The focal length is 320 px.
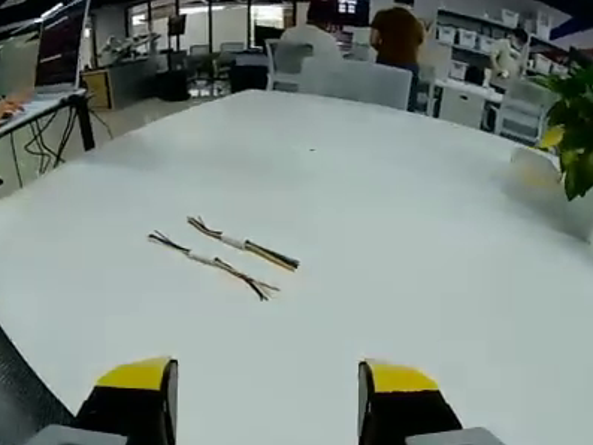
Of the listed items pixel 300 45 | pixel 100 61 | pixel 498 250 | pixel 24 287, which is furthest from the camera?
pixel 100 61

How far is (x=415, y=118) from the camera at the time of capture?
99.8cm

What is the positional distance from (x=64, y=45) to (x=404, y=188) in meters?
0.846

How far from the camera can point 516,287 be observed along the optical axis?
320mm

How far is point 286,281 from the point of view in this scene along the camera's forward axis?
12.66 inches

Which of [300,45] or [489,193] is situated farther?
[300,45]

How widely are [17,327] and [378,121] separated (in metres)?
0.960

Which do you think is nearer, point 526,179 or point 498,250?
point 498,250

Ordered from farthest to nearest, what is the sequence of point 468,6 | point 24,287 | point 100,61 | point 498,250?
1. point 100,61
2. point 468,6
3. point 498,250
4. point 24,287

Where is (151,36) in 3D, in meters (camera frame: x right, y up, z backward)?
(-2.486, 3.366, -4.491)

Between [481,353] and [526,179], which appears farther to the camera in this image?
[526,179]

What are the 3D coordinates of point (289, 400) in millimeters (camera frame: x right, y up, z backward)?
(-3, -134, -211)

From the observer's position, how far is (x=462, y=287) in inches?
12.71

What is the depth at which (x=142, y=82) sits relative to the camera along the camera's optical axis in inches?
171.32

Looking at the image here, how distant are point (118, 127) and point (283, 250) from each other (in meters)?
3.763

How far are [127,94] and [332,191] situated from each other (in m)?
4.995

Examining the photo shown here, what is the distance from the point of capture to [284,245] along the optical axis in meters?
0.372

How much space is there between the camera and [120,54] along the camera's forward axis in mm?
4261

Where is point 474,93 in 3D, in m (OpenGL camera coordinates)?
(1.701, 1.196, -2.450)

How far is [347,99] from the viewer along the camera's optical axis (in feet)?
3.912

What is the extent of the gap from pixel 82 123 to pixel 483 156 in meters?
1.134

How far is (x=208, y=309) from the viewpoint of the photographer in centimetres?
28.1

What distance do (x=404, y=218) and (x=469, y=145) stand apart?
541mm
